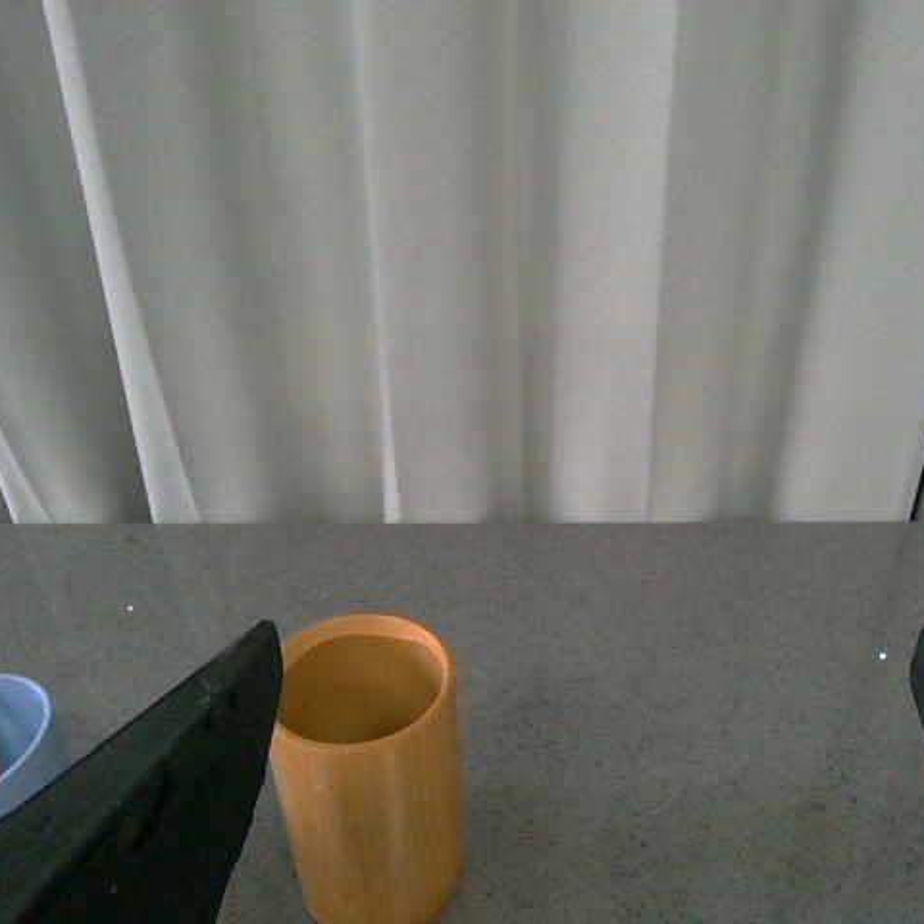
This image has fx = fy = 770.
- How far must the arm move sideways so the gripper is aligned with the cup seen at (391, 861)?
- 6.1 centimeters left
- Give the along-axis distance from the fingertip plane to the cup seen at (391, 861).
- approx. 11.8 centimeters
